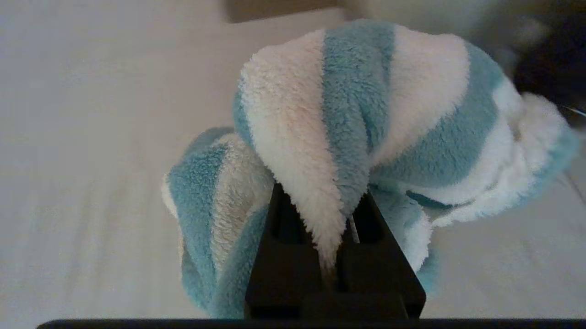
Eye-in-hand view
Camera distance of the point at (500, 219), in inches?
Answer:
10
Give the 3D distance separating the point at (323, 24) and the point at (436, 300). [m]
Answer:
0.28
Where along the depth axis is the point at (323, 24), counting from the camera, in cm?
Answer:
31
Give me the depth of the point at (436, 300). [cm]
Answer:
22
